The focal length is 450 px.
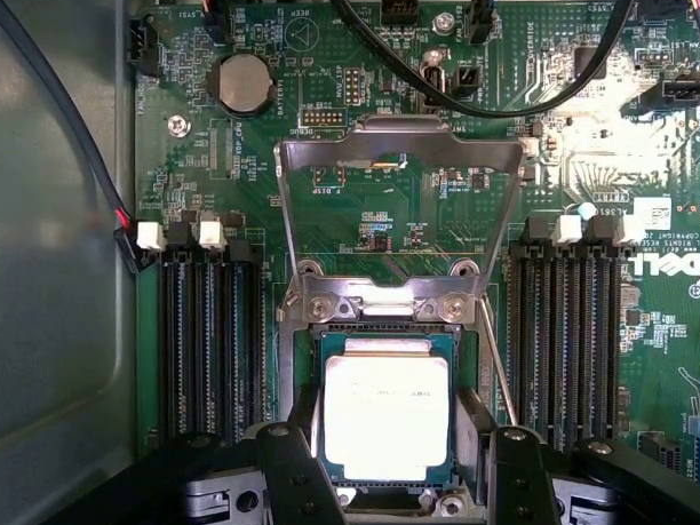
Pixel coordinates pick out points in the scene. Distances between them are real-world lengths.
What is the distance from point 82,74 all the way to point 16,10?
2.7cm

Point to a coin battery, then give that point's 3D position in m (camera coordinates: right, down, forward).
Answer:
[243, 85], at (-0.037, -0.062, 0.158)

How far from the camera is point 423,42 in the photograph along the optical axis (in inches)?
6.34

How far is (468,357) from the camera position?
0.158 m

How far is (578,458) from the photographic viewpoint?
0.323ft

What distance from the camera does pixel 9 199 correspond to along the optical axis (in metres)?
0.108

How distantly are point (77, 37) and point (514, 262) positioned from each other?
0.512 feet

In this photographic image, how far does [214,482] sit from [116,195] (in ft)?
0.331

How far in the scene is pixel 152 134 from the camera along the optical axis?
6.42 inches

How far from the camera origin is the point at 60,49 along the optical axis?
0.126m

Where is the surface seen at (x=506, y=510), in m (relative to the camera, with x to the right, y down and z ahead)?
(0.026, 0.042, 0.074)

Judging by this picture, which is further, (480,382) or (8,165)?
(480,382)

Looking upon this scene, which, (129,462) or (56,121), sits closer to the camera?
(56,121)

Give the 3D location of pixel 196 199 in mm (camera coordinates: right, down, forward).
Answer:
(-56, -23, 163)

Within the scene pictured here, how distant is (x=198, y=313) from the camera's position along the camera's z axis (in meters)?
0.160

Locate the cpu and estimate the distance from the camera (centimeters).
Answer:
(386,418), 15.3 centimeters

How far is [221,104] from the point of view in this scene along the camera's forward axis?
15.8 cm

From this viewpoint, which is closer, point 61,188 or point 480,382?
point 61,188

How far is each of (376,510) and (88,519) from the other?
0.108 meters
